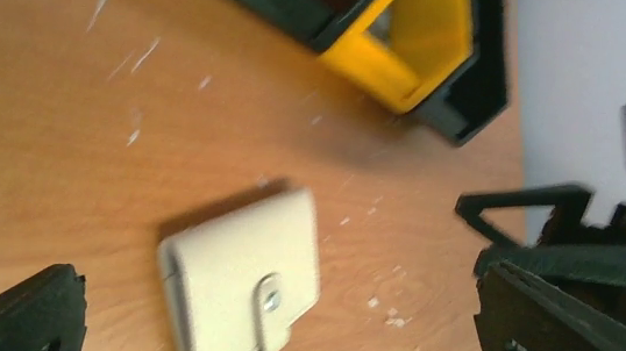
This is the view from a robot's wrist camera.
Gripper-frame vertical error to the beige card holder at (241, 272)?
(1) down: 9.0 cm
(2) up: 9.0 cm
1
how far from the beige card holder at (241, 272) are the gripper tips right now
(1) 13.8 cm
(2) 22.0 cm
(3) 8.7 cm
1
